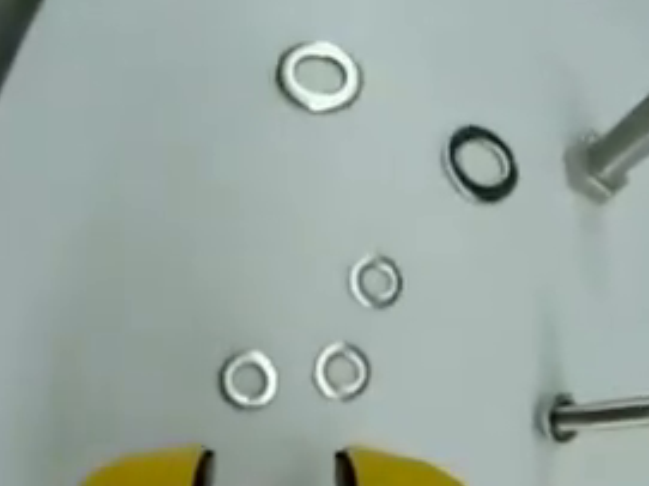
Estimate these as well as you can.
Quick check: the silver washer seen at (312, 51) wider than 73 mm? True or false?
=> False
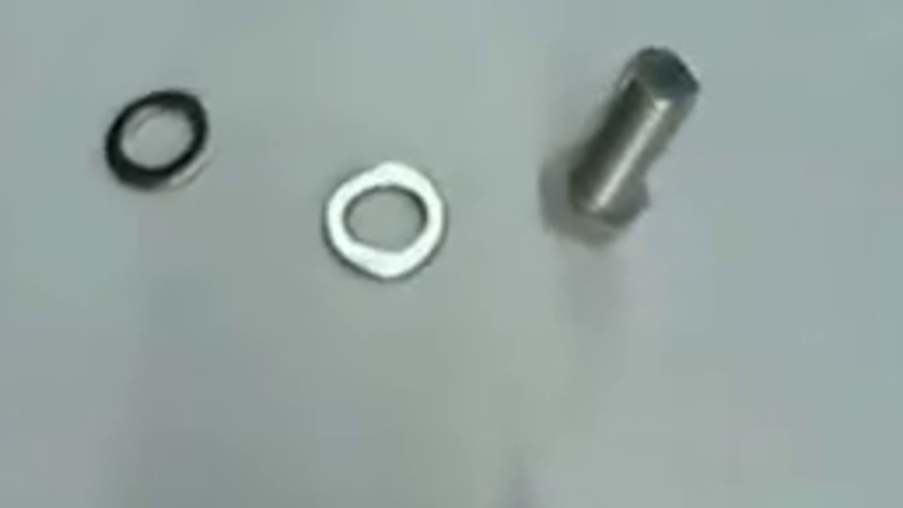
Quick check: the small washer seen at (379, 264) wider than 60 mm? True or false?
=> False
